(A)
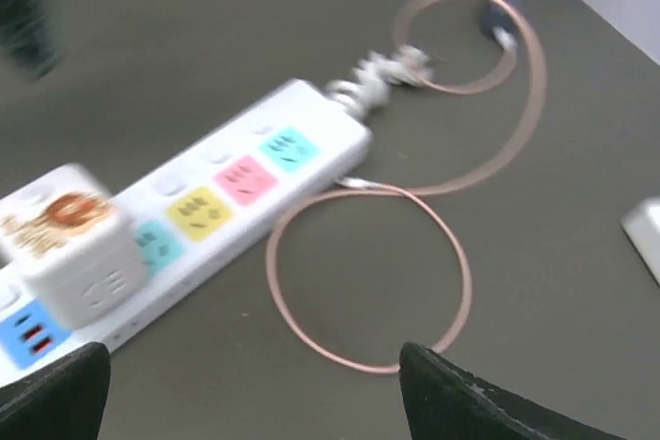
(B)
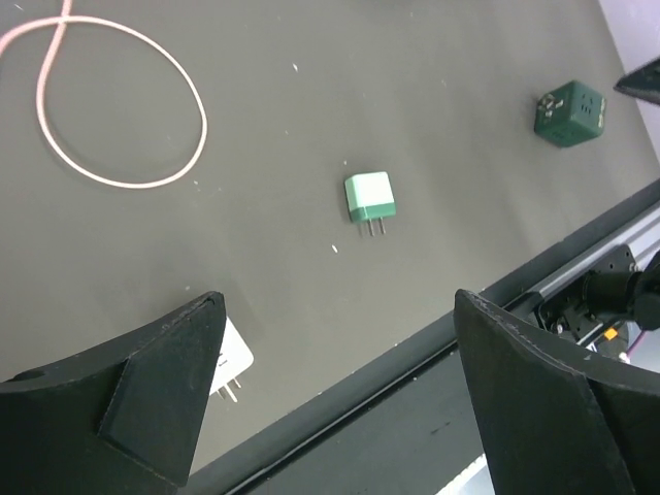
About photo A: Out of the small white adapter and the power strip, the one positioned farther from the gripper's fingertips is the power strip.
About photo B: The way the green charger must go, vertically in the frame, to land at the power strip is down.
